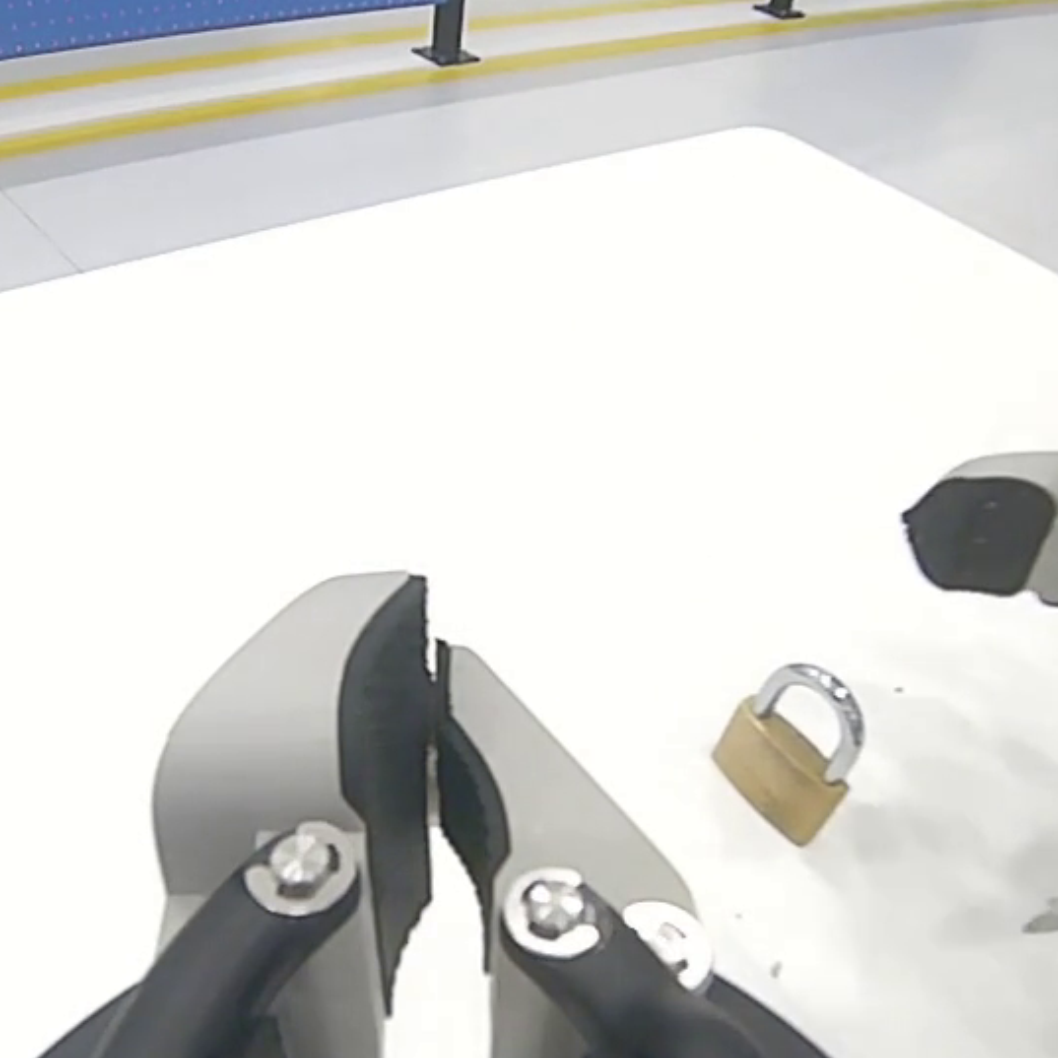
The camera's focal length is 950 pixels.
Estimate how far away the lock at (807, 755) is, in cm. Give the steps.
Real span ≈ 4.3 cm
Opposite edges: (745, 700), (847, 790)
Span in pixels = √((847 − 745)² + (790 − 700)²) = 136 px
Depth = focal length × real span / span in pixels = 950 × 4.3 / 136 = 30.0 cm
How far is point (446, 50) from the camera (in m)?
2.438
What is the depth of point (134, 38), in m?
2.025
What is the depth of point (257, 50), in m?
2.288
